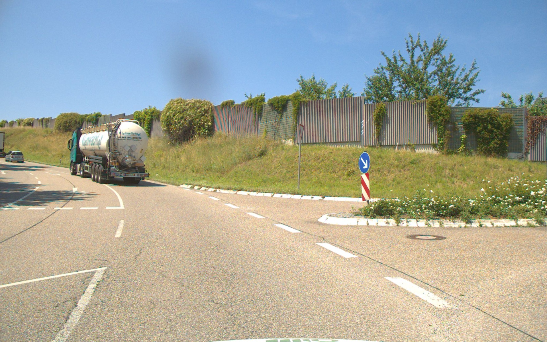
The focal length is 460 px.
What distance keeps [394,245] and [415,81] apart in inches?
1061

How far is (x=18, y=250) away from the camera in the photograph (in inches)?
323

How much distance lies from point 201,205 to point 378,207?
678 cm

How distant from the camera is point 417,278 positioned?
637 centimetres

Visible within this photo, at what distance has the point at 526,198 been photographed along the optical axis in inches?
531

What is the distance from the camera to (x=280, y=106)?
34500 mm

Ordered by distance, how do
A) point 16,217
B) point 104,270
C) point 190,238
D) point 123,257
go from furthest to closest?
point 16,217
point 190,238
point 123,257
point 104,270

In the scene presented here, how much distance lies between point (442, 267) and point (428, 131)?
22.8 m

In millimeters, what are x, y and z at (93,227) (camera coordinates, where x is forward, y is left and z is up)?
(11055, 4446, -1350)

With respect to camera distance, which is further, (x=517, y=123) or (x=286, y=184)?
(x=517, y=123)

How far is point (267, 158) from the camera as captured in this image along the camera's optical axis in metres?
31.1

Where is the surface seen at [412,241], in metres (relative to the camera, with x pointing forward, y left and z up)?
(9.31, -2.72, -1.41)

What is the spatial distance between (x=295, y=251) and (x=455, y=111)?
2195cm

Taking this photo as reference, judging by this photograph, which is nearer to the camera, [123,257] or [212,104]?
[123,257]

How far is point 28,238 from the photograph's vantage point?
30.9 ft

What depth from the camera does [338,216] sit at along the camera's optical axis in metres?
12.4

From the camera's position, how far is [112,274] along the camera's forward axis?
6468 mm

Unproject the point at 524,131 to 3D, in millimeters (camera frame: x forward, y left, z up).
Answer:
(27930, -14980, 2110)

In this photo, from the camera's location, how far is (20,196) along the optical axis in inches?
713

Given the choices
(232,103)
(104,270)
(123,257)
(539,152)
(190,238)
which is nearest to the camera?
(104,270)

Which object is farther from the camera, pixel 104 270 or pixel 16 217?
pixel 16 217

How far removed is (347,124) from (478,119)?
8.18m

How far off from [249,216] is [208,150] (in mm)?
24524
